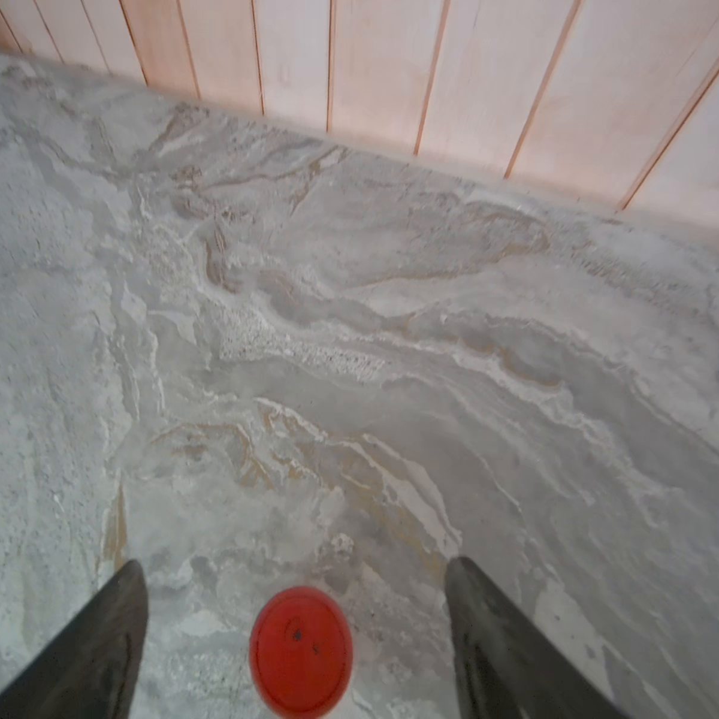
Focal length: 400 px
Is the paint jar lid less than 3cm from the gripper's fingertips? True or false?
False.
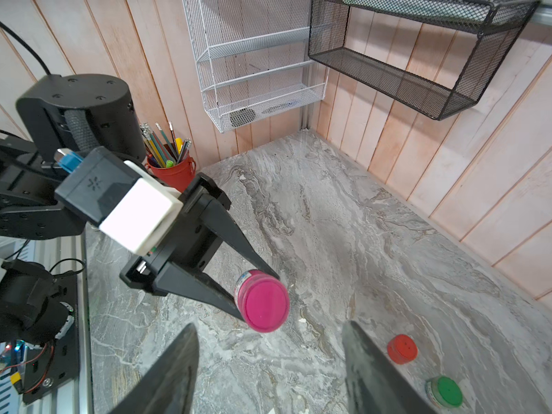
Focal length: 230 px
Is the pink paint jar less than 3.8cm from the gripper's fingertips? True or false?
False.
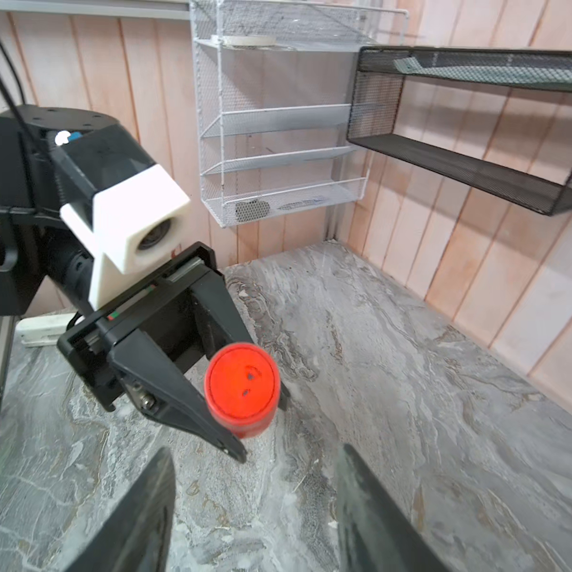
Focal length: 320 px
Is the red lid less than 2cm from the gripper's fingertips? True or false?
False.
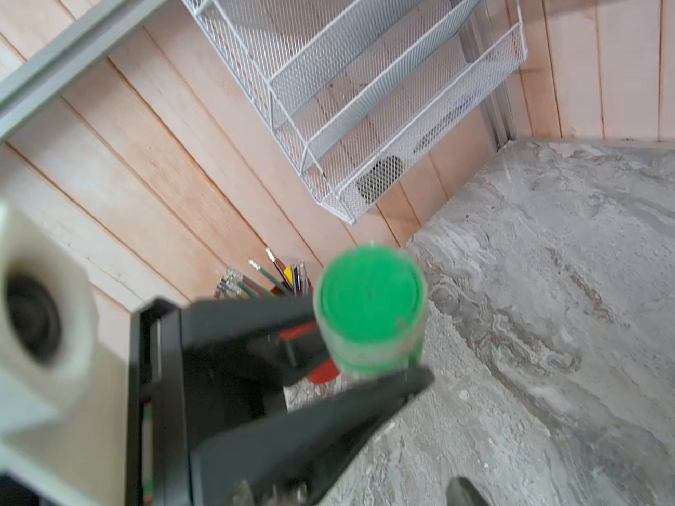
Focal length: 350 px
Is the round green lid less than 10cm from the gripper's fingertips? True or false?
True.
